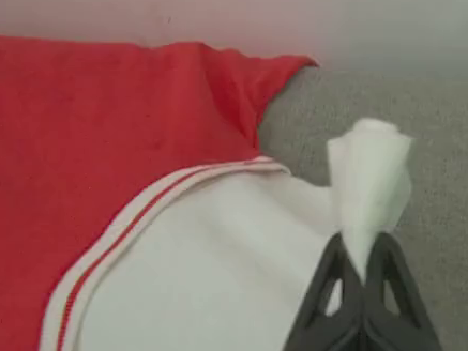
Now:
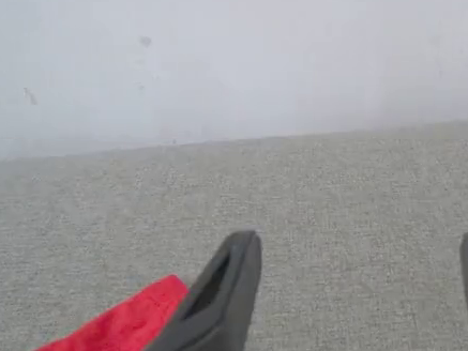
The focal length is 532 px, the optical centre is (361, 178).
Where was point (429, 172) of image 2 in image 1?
out of view
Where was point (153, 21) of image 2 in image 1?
out of view
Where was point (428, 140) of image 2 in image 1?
out of view
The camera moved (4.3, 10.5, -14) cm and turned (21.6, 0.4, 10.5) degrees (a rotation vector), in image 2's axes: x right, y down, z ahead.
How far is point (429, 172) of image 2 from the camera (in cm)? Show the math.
In image 1: out of view, so can't triangulate
Depth by eye: about 37.5 cm
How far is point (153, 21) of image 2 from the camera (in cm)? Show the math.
In image 1: out of view, so can't triangulate
Depth by eye: about 47.4 cm
